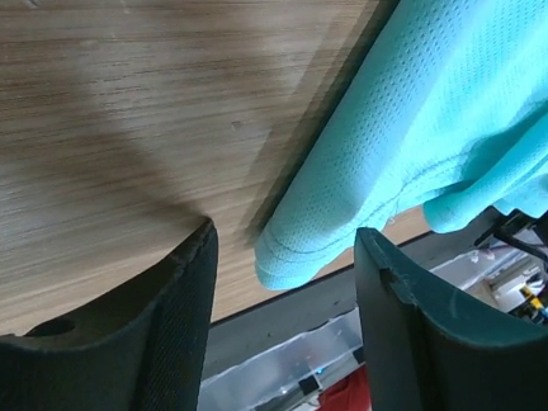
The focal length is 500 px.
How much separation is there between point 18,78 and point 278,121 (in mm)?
59

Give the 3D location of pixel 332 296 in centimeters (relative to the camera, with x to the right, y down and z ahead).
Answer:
(3.8, 5.8, 32.5)

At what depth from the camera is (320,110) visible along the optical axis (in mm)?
123

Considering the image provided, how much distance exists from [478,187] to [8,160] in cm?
17.5

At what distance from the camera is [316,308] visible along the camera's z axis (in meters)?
0.333

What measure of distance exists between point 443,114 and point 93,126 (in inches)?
3.98

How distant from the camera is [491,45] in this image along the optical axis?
4.70 inches

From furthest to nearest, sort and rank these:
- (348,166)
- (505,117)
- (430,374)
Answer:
1. (505,117)
2. (348,166)
3. (430,374)

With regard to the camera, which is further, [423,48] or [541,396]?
[423,48]

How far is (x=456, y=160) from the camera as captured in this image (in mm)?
185

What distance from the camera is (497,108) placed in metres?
0.157

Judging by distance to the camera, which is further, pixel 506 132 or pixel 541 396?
pixel 506 132

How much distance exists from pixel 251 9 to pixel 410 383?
2.65 inches

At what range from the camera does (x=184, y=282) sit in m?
0.105

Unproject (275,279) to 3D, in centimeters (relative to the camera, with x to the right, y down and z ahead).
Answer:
(0.1, 2.5, 17.2)

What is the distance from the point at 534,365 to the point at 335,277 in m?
0.246

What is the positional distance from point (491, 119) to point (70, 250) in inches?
5.32

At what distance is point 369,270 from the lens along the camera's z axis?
119 mm

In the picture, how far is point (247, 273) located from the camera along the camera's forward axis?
209 mm

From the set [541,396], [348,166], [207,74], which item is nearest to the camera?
[541,396]

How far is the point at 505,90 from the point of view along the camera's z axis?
14.9 centimetres

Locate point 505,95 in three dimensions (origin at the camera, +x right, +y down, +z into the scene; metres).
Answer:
(0.074, -0.035, 0.152)

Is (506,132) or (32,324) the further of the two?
(506,132)
